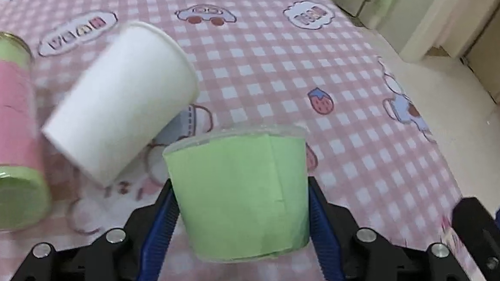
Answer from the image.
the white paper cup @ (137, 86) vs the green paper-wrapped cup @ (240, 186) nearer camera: The green paper-wrapped cup.
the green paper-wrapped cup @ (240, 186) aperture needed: 5 cm.
